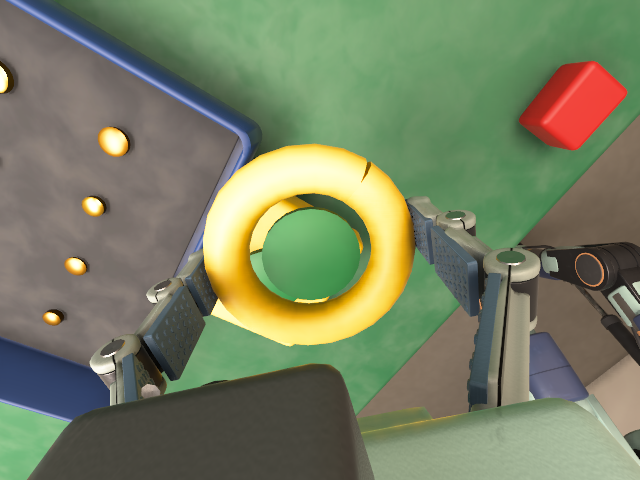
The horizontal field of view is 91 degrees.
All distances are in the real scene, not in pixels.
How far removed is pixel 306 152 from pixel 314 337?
3.91 inches

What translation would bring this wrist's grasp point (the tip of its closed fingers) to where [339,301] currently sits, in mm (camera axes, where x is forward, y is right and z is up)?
(6, 16, -29)

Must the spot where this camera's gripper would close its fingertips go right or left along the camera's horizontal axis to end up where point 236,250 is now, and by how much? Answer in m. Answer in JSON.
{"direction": "left", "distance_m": 0.037}

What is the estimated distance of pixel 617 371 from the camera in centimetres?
146.8

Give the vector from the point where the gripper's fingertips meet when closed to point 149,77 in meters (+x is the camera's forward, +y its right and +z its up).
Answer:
(0.046, -0.114, 0.120)

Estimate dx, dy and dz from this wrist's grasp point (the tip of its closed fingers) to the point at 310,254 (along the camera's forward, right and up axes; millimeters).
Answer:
(-12, 0, -2)

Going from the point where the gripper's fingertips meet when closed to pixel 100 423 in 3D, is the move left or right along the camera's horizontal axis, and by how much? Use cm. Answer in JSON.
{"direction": "left", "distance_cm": 1.8}

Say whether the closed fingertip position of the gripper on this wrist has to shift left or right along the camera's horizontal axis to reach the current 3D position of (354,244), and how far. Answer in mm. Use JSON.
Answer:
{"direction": "right", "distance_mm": 23}

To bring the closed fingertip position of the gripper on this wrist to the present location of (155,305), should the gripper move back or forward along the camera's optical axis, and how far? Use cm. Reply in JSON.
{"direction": "back", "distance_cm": 3.5}

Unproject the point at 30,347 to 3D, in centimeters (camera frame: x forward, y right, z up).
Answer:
(40.1, -37.3, -13.8)

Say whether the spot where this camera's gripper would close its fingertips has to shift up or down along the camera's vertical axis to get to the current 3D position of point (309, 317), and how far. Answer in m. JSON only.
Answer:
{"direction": "down", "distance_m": 0.037}

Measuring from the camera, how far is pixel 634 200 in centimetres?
113.2

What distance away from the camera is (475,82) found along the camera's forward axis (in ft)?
0.969

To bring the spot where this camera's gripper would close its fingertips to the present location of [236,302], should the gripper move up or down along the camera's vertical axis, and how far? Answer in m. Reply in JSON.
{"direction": "down", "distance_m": 0.027}

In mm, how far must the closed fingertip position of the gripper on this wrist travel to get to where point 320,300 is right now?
179

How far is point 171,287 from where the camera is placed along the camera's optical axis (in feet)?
0.474

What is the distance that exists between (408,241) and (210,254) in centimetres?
10.0

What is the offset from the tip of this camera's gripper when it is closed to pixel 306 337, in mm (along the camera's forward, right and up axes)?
(1, -2, -48)

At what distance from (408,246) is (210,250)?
10.0 cm

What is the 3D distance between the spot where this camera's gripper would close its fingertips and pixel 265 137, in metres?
0.181
